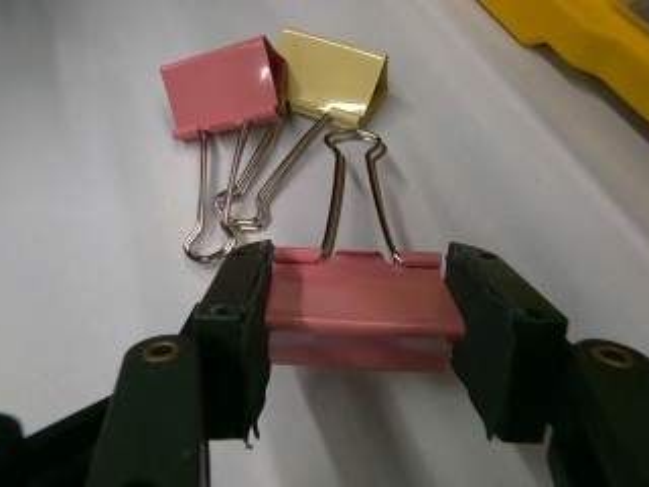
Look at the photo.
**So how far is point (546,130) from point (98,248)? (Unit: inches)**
~6 inches.

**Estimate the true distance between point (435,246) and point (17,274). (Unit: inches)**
~5 inches.

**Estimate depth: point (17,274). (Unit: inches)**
~6 inches.

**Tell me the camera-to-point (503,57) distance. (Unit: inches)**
~7 inches.

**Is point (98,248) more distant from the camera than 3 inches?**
Yes.

